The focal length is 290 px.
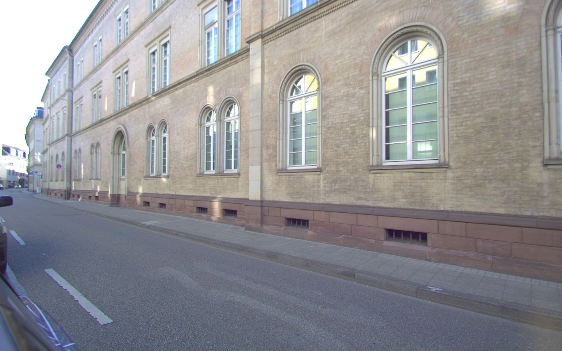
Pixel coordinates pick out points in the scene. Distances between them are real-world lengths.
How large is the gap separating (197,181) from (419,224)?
29.0ft

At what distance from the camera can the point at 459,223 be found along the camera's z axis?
5.18 metres

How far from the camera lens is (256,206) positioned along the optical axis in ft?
28.8

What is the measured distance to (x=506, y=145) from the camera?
4.81 m

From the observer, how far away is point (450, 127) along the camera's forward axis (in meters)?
5.40

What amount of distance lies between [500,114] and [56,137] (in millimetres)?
38151

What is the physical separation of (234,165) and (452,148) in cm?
719

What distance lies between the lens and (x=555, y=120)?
445 cm

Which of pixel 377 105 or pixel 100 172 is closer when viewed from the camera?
pixel 377 105

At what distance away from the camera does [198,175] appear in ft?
38.8

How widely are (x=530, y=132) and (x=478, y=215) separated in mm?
1514

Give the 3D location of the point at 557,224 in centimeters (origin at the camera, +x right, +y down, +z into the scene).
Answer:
(415, 72, 432)

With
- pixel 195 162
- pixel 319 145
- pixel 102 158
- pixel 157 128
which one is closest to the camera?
pixel 319 145

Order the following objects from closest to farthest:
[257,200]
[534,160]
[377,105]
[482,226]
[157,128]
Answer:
[534,160], [482,226], [377,105], [257,200], [157,128]

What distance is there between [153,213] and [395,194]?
475 inches

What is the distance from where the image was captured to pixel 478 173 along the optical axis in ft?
16.8

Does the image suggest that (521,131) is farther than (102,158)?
No

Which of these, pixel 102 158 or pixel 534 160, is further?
pixel 102 158

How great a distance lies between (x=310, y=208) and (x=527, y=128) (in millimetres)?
4502

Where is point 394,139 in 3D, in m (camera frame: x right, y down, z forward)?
(2.76, -0.80, 6.84)

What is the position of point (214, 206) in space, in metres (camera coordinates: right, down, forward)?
(-2.36, 1.19, 11.01)

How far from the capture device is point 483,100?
16.6ft

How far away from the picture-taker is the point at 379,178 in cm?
632
